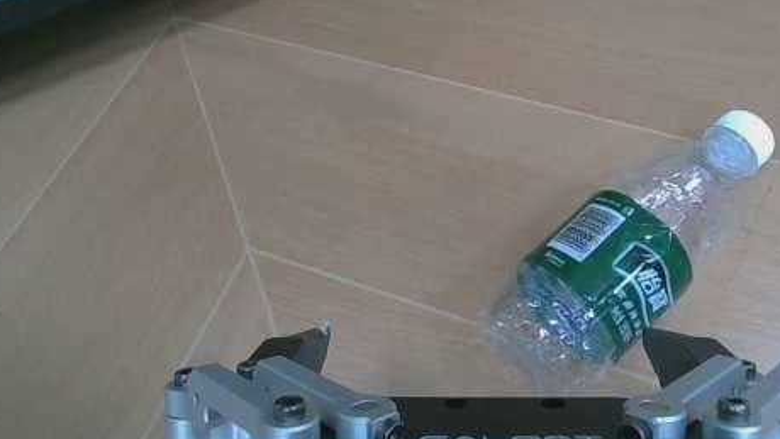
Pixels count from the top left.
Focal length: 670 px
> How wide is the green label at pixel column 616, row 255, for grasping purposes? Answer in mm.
56
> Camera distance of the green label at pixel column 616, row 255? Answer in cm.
28.2
